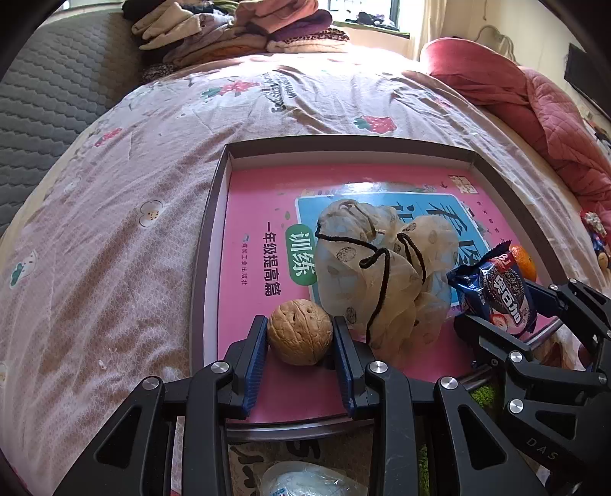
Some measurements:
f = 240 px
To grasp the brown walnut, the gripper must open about 3.0 cm.
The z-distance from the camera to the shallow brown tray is 14.5 cm.
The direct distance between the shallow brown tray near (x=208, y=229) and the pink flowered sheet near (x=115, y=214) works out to 14.1 cm.
